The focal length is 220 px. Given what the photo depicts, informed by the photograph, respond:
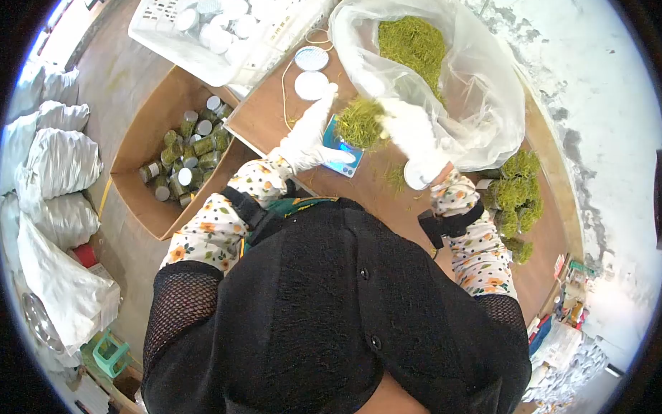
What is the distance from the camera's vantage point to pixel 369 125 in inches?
14.33

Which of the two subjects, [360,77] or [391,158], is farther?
[391,158]

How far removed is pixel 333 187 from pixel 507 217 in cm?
49.3

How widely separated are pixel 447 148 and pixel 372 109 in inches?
8.53

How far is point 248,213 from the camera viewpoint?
31.6 centimetres

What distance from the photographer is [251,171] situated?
0.320 metres

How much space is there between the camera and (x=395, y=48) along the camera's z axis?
49.0 centimetres

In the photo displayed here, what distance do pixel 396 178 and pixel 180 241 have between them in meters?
0.488

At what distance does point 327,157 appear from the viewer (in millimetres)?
367

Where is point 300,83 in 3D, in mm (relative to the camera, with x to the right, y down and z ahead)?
(-74, -299, 472)

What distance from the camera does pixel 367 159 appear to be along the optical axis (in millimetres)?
527

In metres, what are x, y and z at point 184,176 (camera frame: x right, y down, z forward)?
(-0.690, -0.138, 0.865)

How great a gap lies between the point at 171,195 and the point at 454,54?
135.6cm

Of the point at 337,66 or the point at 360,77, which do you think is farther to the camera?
the point at 337,66

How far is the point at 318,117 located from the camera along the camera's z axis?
13.94 inches

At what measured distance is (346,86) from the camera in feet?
1.654

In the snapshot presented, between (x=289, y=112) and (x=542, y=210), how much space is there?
85.1 cm

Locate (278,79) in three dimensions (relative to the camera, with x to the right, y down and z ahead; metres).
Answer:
(-0.133, -0.318, 0.475)

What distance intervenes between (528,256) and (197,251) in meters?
0.878

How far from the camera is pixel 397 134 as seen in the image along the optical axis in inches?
12.42
